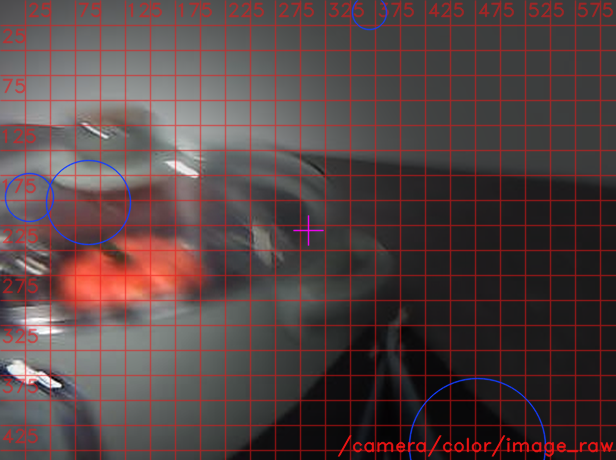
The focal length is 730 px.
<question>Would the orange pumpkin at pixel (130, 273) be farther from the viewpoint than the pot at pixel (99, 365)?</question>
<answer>Yes.</answer>
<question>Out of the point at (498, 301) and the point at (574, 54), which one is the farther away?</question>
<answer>The point at (574, 54).</answer>
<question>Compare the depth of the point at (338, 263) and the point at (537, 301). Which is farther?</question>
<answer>The point at (537, 301).</answer>
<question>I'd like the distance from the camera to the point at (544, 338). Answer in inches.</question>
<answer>Approximately 20.2 in.</answer>
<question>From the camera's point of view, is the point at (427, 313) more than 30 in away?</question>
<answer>No.</answer>
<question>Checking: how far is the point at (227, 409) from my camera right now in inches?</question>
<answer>Approximately 13.9 in.</answer>
